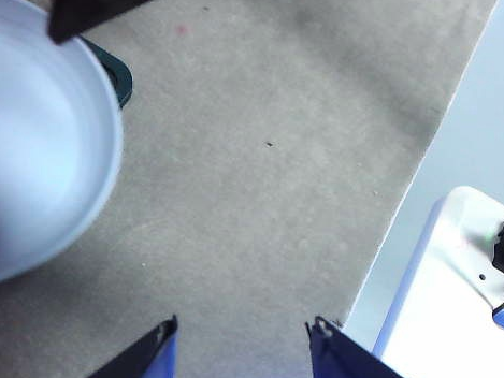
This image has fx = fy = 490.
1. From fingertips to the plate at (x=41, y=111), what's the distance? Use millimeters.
That's about 300 mm.
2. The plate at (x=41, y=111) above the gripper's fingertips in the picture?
Yes.
